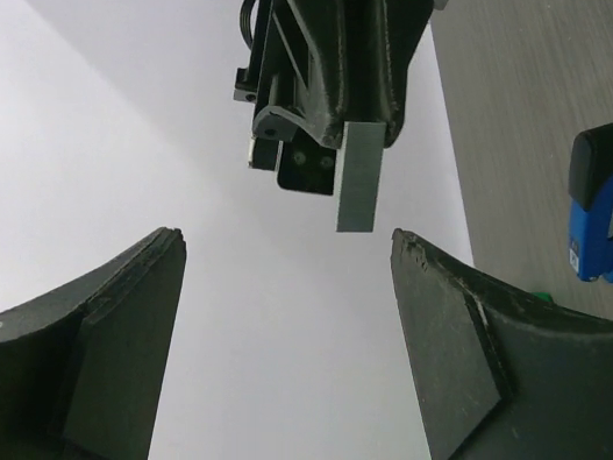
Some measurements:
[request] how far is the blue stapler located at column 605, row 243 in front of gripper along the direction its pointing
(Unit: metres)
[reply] 0.112 m
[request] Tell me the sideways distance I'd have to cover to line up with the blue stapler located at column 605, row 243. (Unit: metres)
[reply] 0.252 m to the right
